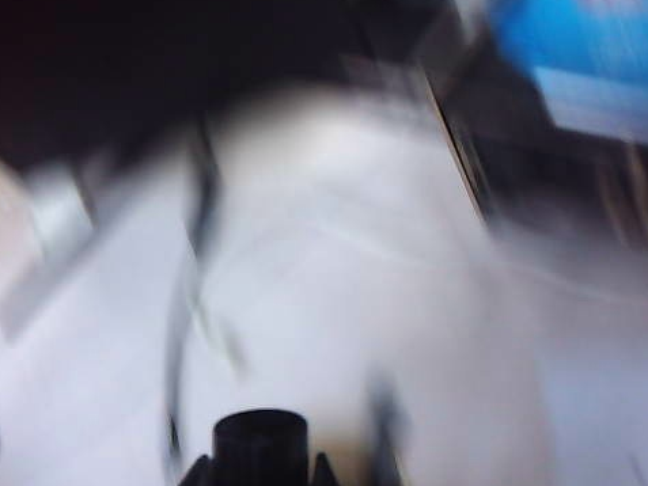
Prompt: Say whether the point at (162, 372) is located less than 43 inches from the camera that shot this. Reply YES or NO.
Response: YES.

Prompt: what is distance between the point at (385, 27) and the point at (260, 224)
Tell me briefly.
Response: Estimated: 9.1 inches.

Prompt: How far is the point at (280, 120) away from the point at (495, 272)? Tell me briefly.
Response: About 10.9 inches, straight-line.

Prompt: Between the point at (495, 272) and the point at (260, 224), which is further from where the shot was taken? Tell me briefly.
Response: The point at (260, 224).

